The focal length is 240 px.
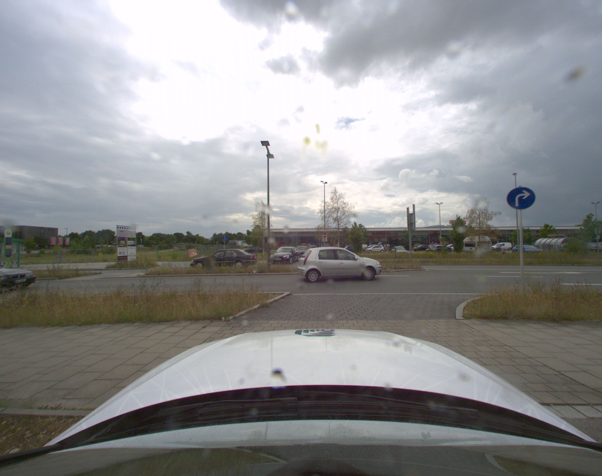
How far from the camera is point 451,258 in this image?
2023 centimetres

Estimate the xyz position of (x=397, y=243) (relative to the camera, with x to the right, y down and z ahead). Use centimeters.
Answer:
(2947, 160, 7276)

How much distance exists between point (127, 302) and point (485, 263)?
840 inches

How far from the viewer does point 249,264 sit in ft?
46.2

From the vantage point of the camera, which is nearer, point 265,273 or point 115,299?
point 115,299

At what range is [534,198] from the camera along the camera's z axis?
5989 millimetres

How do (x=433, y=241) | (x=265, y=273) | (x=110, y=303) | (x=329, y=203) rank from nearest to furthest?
(x=110, y=303) → (x=265, y=273) → (x=329, y=203) → (x=433, y=241)

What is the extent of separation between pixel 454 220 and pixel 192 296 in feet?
109

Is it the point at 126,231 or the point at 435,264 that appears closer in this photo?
the point at 435,264

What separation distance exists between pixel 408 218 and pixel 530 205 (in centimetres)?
1516

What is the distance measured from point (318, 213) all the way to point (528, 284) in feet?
71.5

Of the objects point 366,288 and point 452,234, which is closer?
point 366,288

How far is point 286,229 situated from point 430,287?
60.5 meters

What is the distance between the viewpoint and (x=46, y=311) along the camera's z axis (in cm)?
594

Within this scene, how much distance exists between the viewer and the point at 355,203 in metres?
26.9

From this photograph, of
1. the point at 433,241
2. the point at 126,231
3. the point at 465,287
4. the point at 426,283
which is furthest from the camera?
the point at 433,241

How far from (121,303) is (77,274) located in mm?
11395

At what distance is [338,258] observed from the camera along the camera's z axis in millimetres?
10476

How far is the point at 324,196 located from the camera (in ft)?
111

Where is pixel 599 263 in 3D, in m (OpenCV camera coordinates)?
(21.24, 1.79, 16.46)

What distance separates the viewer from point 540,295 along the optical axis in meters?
5.88

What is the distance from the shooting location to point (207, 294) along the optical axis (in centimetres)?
769

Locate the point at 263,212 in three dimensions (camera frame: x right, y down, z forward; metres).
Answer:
(-4.31, -2.98, 28.90)
